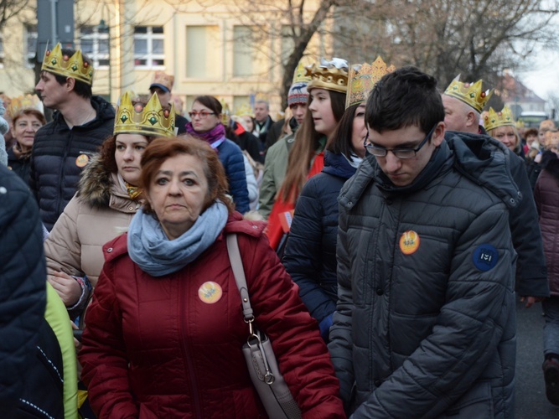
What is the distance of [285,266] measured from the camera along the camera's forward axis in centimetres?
417

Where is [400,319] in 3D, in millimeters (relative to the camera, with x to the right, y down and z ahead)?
(432, 394, 3150)

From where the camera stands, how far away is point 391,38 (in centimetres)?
2440

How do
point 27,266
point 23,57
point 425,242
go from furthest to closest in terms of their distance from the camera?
1. point 23,57
2. point 425,242
3. point 27,266

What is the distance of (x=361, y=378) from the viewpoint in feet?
10.9

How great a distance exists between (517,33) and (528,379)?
20.0 metres

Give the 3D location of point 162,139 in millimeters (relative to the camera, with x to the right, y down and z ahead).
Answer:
(-482, -287, 3610)

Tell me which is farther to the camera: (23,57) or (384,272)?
(23,57)

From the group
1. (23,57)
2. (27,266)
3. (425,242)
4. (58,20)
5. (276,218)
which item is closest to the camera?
(27,266)

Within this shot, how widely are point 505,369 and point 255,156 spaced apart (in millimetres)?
10345

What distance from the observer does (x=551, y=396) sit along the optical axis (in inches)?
277

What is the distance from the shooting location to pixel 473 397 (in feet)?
10.1

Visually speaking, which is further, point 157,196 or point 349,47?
point 349,47

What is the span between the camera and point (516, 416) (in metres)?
6.82

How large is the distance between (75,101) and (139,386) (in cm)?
307

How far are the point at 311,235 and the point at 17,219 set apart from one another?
82.6 inches

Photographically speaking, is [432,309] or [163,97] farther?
[163,97]

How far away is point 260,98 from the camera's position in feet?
63.8

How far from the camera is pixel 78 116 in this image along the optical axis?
5.99 m

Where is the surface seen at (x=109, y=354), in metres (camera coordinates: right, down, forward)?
(-0.69, 0.58, 3.55)

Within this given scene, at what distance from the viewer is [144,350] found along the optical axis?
336cm

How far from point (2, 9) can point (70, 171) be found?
7145mm

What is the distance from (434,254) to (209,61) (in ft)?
136
